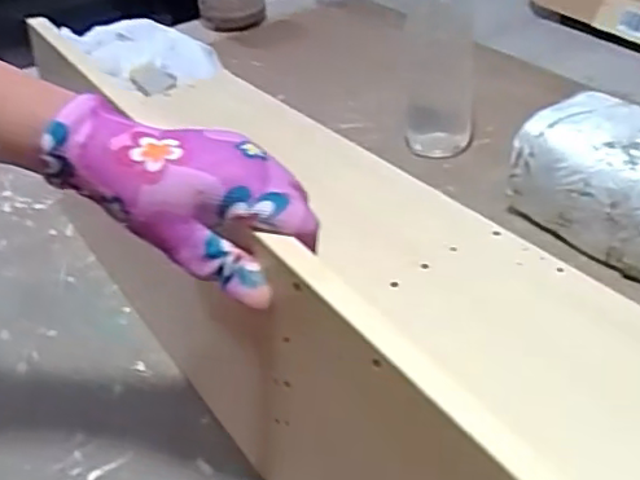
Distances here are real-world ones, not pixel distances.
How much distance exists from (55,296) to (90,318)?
53mm

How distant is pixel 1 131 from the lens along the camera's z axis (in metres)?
0.38

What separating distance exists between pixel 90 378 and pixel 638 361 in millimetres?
410

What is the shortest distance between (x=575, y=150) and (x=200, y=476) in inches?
15.85

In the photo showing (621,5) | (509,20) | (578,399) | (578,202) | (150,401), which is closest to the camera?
(578,399)

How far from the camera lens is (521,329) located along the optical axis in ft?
1.69

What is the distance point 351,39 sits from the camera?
46.66 inches

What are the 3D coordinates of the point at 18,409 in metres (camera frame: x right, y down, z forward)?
(-0.229, 0.130, 0.563)

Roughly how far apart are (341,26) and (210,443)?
2.795ft

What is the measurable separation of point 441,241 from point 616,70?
0.56m

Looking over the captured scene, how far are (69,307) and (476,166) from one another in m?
0.44

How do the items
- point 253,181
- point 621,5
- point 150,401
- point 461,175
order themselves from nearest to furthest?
1. point 253,181
2. point 150,401
3. point 461,175
4. point 621,5

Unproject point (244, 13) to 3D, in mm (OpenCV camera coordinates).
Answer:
(-124, -377, 1240)

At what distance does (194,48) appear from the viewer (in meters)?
1.04

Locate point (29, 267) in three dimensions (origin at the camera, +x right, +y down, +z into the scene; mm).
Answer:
(-278, 27, 713)

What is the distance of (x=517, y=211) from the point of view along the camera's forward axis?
2.361 feet

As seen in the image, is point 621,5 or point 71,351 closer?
point 71,351

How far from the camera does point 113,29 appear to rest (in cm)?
114.1

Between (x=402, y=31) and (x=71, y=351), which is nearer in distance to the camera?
(x=71, y=351)

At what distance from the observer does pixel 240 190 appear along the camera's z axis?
367mm

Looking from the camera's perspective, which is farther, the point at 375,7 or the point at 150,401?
the point at 375,7

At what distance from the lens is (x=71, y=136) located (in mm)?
376

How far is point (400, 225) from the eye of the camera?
0.61 metres
